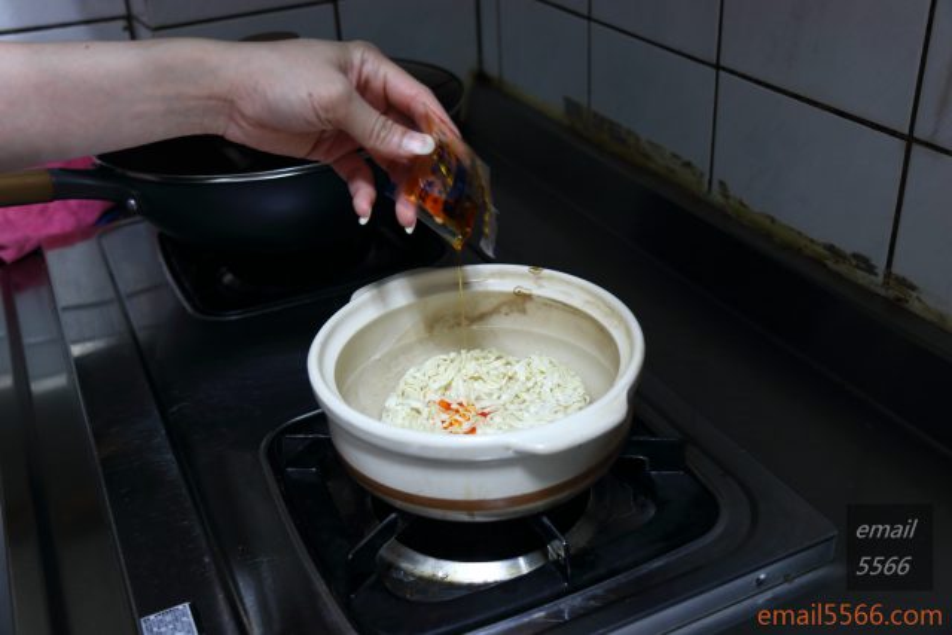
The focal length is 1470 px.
What's the overall length of the white noodle? A rough figure will do.
11 cm.
How far away does the stove burner near (x=488, y=549) sit from the point where this was shot? A rough figure will do.
73 cm.
Report the depth value at the white noodle. A rough figure will do.
80 cm.
what depth is the sauce packet near (x=452, y=192) at
A rough figure will do.
78 cm.
